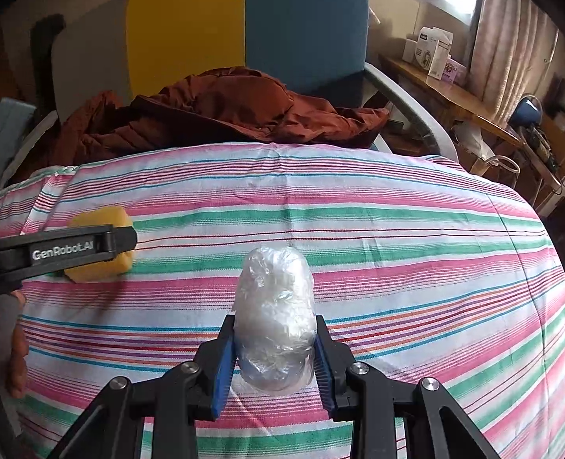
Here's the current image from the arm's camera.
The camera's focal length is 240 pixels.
z offset the surface at (230, 91) from the surface at (425, 263): 5.4 inches
the surface at (168, 387) distance to camera: 2.3 inches
the surface at (105, 222) depth estimate: 6.2 inches
the surface at (350, 175) depth estimate: 10.2 inches
